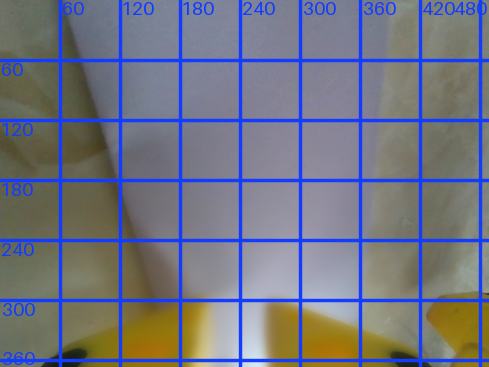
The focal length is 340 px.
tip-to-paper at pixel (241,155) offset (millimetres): 1 right, then 40 up, then 18 forward
